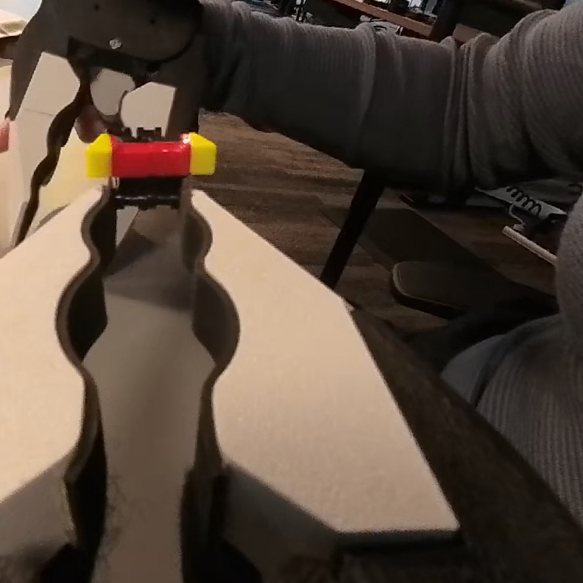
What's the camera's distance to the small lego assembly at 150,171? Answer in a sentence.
Relative to the camera, the small lego assembly at 150,171 sits at a depth of 5.4 inches.

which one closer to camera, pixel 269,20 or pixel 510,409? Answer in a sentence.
Measured from the camera, the closer of pixel 269,20 and pixel 510,409 is pixel 510,409.

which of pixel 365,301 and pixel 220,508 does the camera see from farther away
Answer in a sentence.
Of pixel 365,301 and pixel 220,508, the one sitting further away is pixel 365,301.

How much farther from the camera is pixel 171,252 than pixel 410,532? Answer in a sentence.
From the viewpoint, pixel 171,252 is farther than pixel 410,532 by approximately 10.5 inches.

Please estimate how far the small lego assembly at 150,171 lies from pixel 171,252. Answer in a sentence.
The 3D distance between the small lego assembly at 150,171 and pixel 171,252 comes to 7.9 inches.

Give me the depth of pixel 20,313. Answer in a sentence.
The depth of pixel 20,313 is 3.4 inches.

